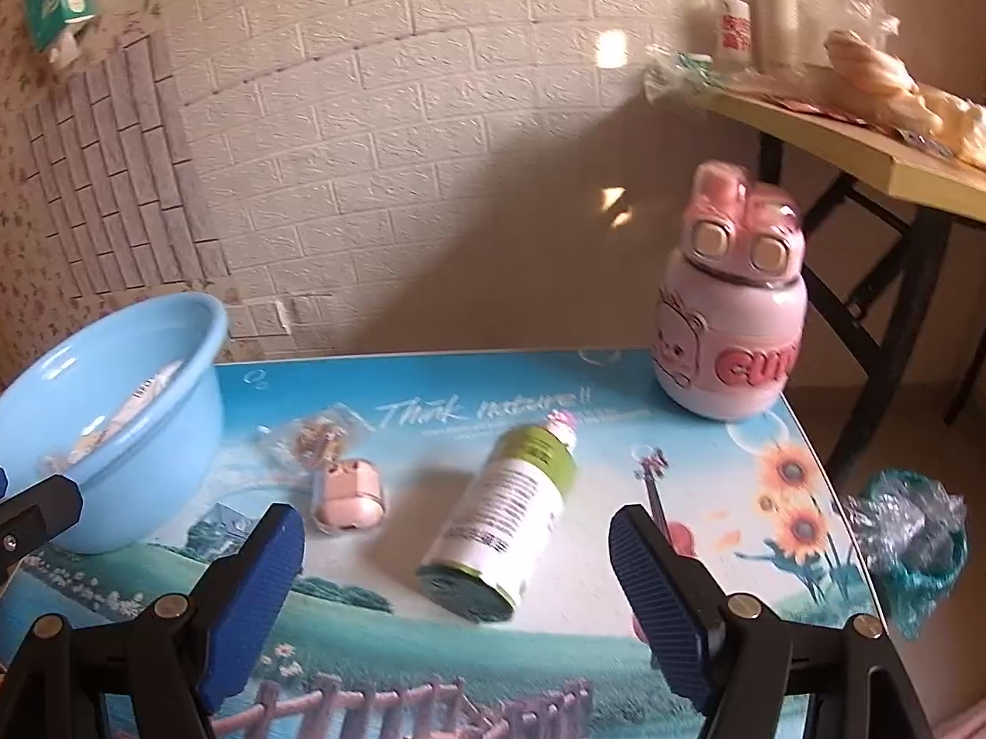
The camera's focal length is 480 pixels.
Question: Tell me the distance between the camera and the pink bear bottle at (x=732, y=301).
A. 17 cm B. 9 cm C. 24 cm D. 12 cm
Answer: C. 24 cm

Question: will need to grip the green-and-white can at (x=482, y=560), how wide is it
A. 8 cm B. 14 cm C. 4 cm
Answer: C. 4 cm

